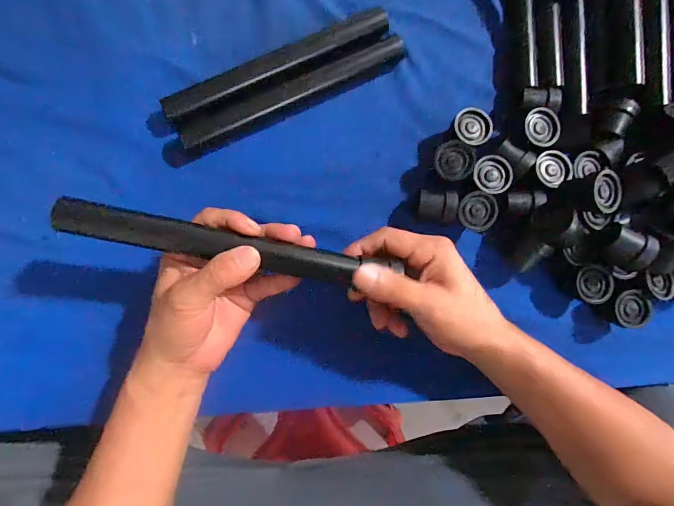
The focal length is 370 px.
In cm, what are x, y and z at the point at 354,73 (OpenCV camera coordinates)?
(1.6, -16.9, 34.9)

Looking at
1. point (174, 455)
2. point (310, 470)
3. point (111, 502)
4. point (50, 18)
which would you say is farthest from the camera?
point (310, 470)

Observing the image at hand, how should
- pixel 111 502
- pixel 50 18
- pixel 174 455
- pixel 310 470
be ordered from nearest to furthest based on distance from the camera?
pixel 111 502
pixel 174 455
pixel 50 18
pixel 310 470

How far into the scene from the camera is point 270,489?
0.40m

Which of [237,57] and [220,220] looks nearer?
[220,220]

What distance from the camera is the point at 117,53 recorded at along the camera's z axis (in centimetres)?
33.4

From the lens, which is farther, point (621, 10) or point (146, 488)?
point (621, 10)

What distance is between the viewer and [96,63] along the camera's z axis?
0.33 meters

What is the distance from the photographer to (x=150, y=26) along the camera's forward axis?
0.34 m

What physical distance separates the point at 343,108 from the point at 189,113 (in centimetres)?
14.2

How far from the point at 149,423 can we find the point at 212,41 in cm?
33.1

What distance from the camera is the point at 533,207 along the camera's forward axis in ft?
1.07

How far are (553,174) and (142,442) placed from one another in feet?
1.32

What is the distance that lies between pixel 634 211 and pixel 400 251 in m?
0.23

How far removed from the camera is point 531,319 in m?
0.36

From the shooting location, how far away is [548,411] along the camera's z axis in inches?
11.73

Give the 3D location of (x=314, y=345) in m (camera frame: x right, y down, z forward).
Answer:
(-0.021, 0.086, 0.342)

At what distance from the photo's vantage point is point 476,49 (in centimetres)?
37.2

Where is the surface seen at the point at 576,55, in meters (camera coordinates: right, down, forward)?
(0.230, -0.189, 0.353)

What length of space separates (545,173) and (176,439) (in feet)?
1.26

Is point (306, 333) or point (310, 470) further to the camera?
point (310, 470)

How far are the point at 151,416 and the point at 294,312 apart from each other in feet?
0.45

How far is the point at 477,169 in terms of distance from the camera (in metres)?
0.33
